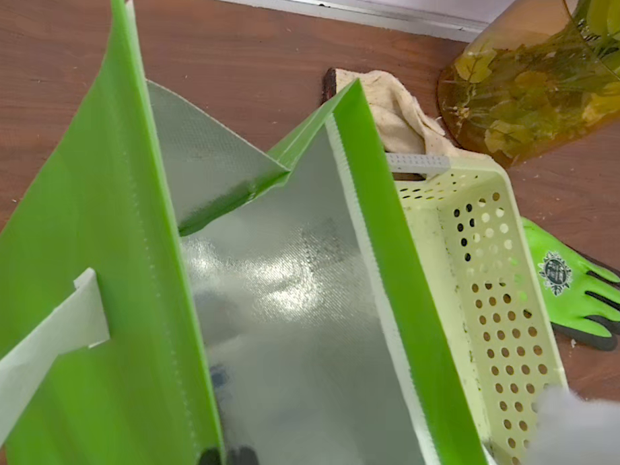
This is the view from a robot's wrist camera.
nearer the camera? the point at x=567, y=168 or the point at x=585, y=337 Answer: the point at x=585, y=337
What's the range from the camera to the point at x=145, y=425 (centimeters)? Answer: 12.5 centimetres
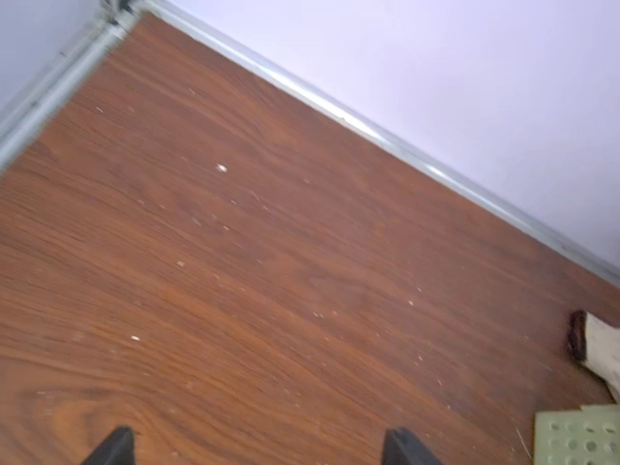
nearer the camera? the point at x=336, y=21 or the point at x=83, y=169 Answer: the point at x=83, y=169
What's the range from the camera to the point at x=219, y=433 (centimeters)? Answer: 25.4 centimetres
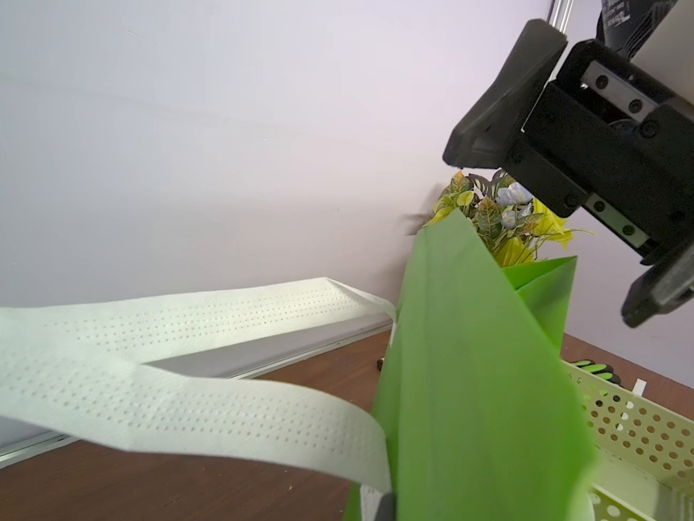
nearer the camera? the point at x=460, y=187 or the point at x=142, y=214 Answer: the point at x=142, y=214
What's the range from the camera to the point at x=303, y=92 (centimeters)? Answer: 47.6 centimetres
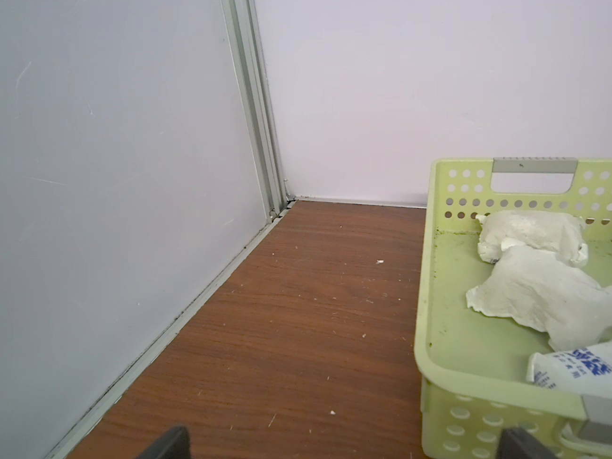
nearer the camera? the point at x=27, y=287 or the point at x=433, y=86 Answer: the point at x=27, y=287
What's the range from the camera to the point at x=157, y=94 (centimeters)? Answer: 36.0 centimetres
